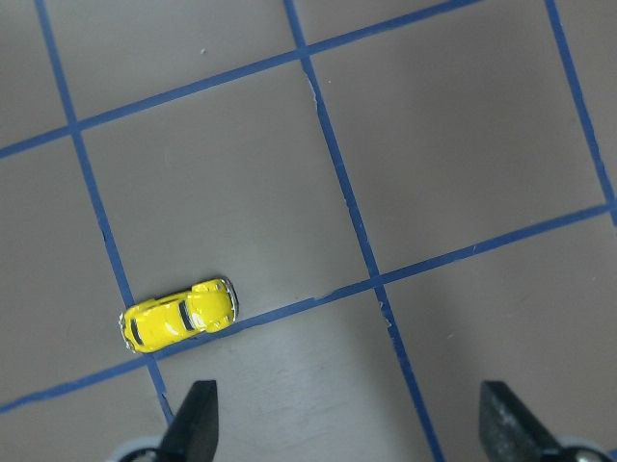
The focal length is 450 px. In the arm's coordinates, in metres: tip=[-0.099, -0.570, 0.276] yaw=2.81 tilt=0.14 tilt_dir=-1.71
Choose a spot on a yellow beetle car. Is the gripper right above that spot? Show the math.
Yellow beetle car: pixel (152, 324)
Spot straight below the gripper: (334, 297)
Error right in the picture ≈ -0.167 m
Error up in the picture ≈ -0.018 m
Picture right, in the arm's axes = (cos(yaw), sin(yaw)) = (cos(2.81), sin(2.81)) = (-0.946, 0.326)
Picture up, in the arm's axes = (-sin(yaw), cos(yaw)) = (-0.326, -0.946)
Move = error right × picture right + error up × picture up = -0.167 × (-0.946, 0.326) + (-0.018) × (-0.326, -0.946) = (0.164, -0.037) m
New position = tip + move = (-0.099, -0.570) + (0.164, -0.037) = (0.065, -0.607) m
Length of the move = √(0.164² + (-0.037)²) = 0.168 m
Lined up (within 0.02 m)? 0.168 ≥ 0.02, so no
